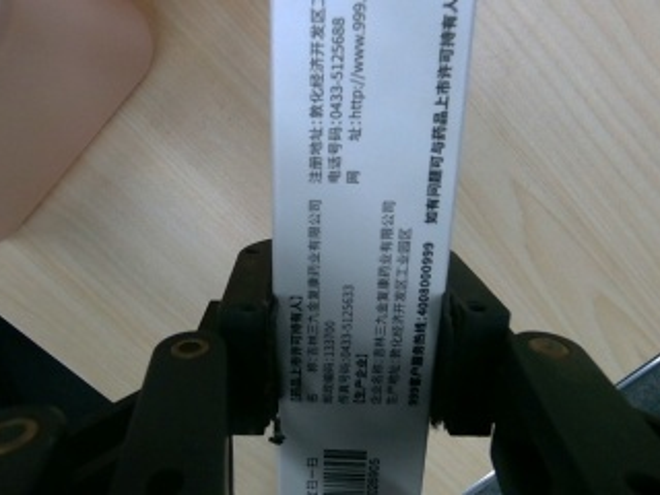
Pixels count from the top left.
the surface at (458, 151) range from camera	0.07 m
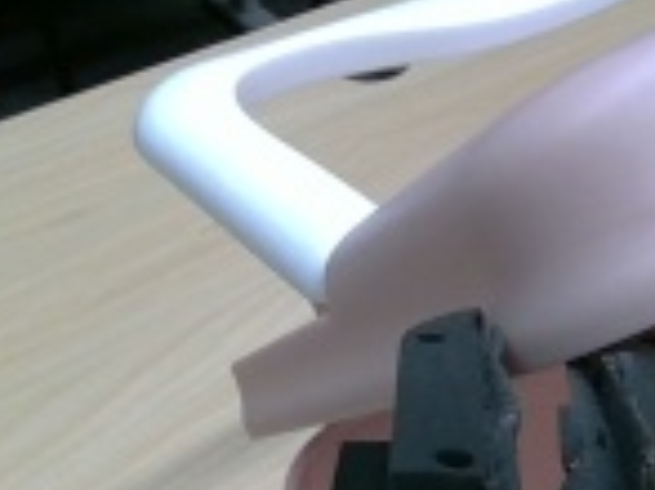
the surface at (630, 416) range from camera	0.08 m
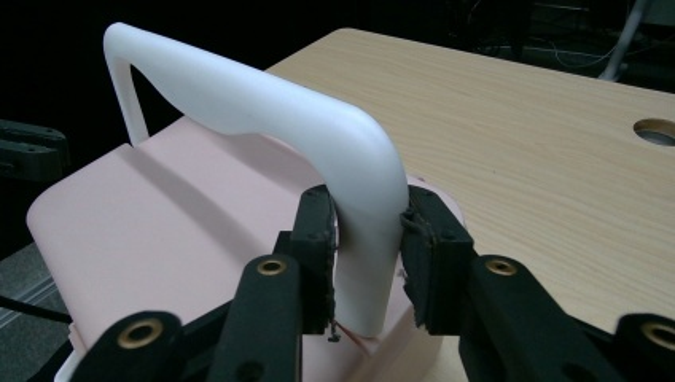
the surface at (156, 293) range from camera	0.14 m
